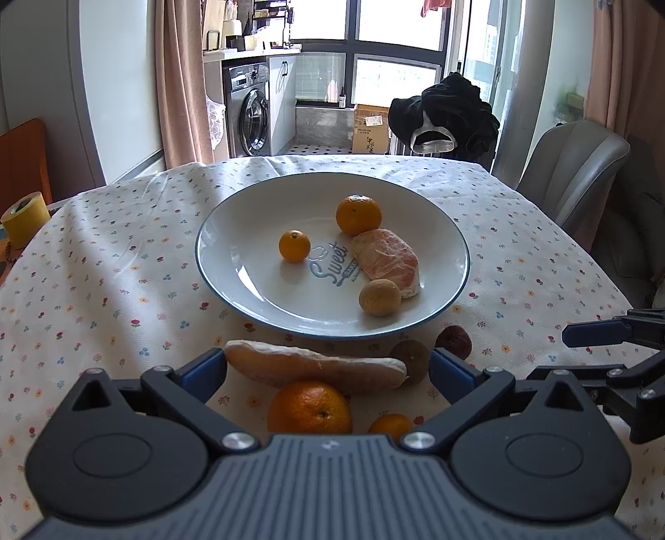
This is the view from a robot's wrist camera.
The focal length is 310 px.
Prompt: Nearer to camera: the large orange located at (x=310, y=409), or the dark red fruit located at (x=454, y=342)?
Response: the large orange

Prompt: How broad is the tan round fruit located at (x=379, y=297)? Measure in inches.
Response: 1.2 inches

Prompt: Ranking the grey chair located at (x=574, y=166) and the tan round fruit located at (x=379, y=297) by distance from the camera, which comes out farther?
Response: the grey chair

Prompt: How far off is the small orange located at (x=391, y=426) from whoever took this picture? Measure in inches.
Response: 5.5 inches

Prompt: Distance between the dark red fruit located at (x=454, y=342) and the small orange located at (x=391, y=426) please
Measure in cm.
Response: 7.0 centimeters

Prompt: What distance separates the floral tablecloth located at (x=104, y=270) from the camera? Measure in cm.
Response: 22.1 centimeters

